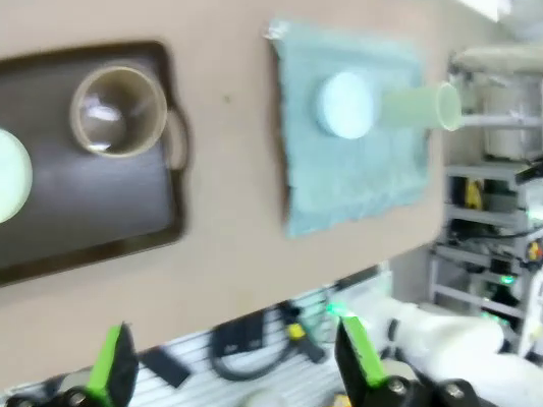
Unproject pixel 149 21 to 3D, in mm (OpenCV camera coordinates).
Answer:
(-175, -265, 473)

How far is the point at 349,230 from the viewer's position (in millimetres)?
729

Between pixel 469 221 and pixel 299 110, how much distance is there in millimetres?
2117

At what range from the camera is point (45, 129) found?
415mm

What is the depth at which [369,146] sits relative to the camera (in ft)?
2.347

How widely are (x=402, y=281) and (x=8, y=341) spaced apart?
7.634 ft

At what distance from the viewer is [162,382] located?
69.2 cm

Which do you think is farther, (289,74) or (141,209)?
(289,74)

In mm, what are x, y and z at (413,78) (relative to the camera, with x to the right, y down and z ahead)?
(318, -284, 763)

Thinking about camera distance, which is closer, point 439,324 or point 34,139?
point 34,139

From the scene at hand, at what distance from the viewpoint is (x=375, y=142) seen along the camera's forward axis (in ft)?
2.381

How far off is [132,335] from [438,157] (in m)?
0.799

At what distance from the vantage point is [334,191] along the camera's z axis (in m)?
0.665

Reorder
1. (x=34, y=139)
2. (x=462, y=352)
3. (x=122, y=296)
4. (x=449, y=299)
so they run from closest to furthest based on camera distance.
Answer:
1. (x=34, y=139)
2. (x=122, y=296)
3. (x=462, y=352)
4. (x=449, y=299)

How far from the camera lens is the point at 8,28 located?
1.207ft

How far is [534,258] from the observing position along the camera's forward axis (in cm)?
197.8

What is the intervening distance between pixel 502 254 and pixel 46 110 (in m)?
2.533

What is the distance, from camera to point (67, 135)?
432 mm

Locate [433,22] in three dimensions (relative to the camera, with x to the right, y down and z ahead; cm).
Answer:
(41.8, -47.3, 81.9)

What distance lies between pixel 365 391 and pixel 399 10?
86.2 centimetres

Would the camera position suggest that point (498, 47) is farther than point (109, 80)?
Yes

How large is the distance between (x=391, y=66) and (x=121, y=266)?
642 mm

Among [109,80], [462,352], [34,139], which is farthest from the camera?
[462,352]
